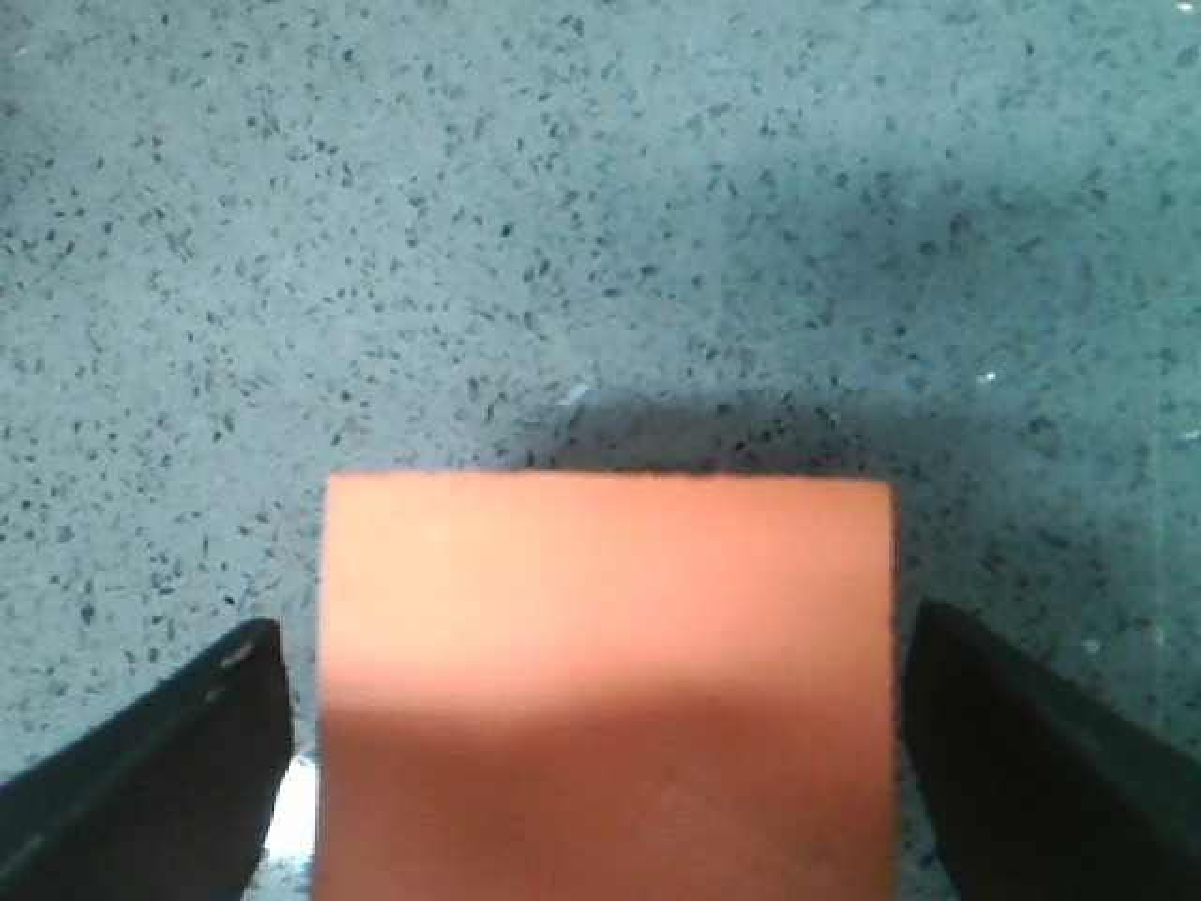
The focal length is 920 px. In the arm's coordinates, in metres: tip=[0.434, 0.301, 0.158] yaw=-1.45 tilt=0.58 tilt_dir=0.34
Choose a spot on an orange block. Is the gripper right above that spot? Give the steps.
Orange block: at (607, 686)
Where the gripper would land: (618, 682)
Gap right in the picture ≈ 0.002 m
Gap up in the picture ≈ 0.002 m
Picture right, in the arm's axes = (cos(yaw), sin(yaw)) = (cos(-1.45), sin(-1.45)) = (0.121, -0.993)
Picture up, in the arm's axes = (-sin(yaw), cos(yaw)) = (0.993, 0.121)
Move = gap right × picture right + gap up × picture up = 0.002 × (0.121, -0.993) + 0.002 × (0.993, 0.121) = (0.002, -0.002) m
New position = tip + move = (0.434, 0.301) + (0.002, -0.002) = (0.436, 0.299) m
Distance to move = √(0.002² + (-0.002)²) = 0.003 m
Lined up (within 0.02 m)? 0.003 < 0.02, so yes
